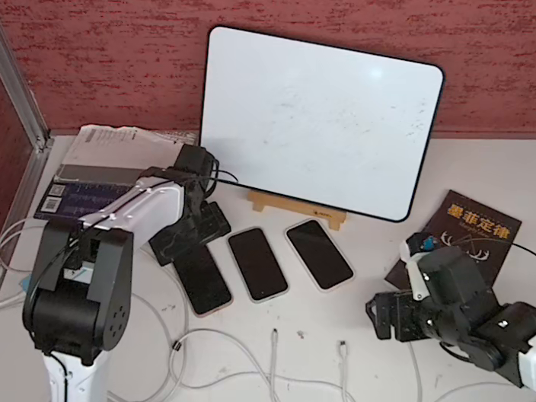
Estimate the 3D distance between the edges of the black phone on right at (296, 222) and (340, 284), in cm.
15.0
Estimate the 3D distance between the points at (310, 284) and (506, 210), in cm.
42.9
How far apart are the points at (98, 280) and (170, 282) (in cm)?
44.3
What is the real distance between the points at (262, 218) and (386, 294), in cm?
37.0
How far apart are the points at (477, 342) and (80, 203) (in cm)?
78.4
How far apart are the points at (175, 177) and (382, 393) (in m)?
0.473
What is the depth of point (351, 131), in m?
0.972
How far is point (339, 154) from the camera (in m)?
0.994
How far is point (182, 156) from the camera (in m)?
0.865
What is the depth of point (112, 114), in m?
1.238
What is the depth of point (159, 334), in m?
0.942
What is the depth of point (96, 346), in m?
0.560
